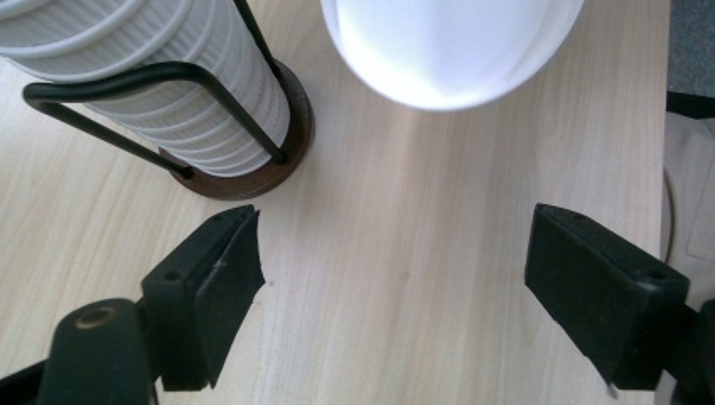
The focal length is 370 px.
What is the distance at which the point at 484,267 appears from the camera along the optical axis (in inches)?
8.96

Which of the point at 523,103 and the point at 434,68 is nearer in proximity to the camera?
the point at 434,68

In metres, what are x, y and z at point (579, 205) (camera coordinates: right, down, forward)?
(0.141, 0.001, 0.232)

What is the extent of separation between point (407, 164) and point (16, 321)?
0.277 metres

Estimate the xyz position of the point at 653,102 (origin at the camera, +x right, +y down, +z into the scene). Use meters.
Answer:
(0.200, -0.068, 0.246)

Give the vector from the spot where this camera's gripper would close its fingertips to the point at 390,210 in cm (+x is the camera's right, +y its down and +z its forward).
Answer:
(1.1, -0.3, 12.6)

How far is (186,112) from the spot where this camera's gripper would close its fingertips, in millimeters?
105

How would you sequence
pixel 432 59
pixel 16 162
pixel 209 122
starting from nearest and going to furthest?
pixel 432 59
pixel 209 122
pixel 16 162

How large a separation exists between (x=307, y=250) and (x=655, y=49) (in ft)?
0.912

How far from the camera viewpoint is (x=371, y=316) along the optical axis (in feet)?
0.741

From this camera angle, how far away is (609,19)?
262 millimetres

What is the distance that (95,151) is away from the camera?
263 millimetres

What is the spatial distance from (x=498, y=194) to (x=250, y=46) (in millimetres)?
171

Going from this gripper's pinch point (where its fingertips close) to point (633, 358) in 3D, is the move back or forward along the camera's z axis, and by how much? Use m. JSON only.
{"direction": "back", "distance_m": 0.050}

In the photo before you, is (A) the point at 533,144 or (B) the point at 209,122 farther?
(A) the point at 533,144

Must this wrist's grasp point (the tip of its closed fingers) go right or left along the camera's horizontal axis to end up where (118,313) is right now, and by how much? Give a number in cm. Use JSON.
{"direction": "left", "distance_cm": 5.1}

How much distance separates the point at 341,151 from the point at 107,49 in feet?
0.503

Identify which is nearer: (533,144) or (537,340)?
(537,340)

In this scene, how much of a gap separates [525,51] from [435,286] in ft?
0.547

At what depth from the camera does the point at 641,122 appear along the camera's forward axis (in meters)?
0.243

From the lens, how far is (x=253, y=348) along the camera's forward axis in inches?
8.90

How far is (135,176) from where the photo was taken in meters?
0.256

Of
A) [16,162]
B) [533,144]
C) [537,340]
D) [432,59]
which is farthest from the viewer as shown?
[16,162]

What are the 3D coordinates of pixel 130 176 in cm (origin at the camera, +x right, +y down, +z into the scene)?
(-16.1, -1.9, 25.7)

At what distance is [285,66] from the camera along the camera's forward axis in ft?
0.835

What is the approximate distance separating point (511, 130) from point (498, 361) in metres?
0.148

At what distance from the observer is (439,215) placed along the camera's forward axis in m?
0.237
